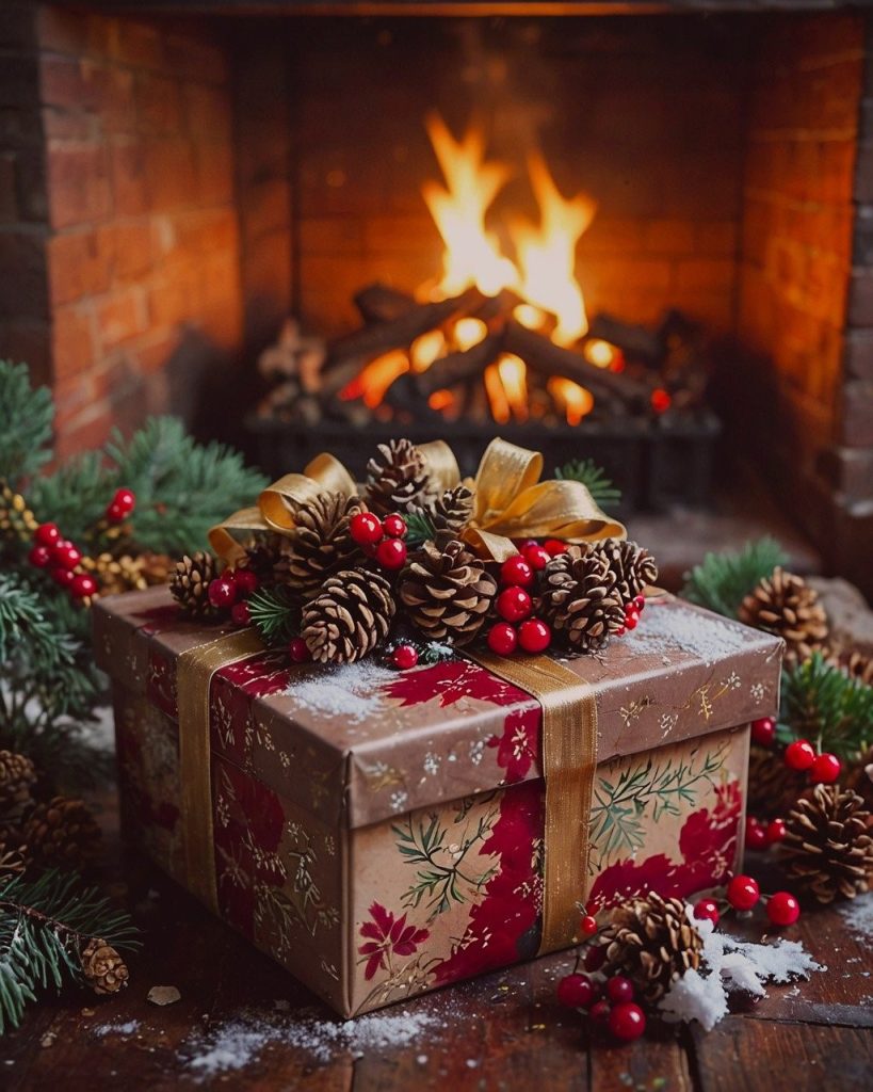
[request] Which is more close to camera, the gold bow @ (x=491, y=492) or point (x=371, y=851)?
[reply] Closer: point (x=371, y=851)
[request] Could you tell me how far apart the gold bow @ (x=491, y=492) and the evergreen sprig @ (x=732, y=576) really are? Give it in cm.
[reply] I get 19.3 cm.
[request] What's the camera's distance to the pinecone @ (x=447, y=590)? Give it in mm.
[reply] Roughly 852 mm from the viewpoint.
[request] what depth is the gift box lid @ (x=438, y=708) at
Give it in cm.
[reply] Depth: 81.2 cm.
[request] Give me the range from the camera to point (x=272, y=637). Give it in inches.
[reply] 34.2 in, roughly.
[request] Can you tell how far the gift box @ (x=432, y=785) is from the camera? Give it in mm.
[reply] About 803 mm from the camera.
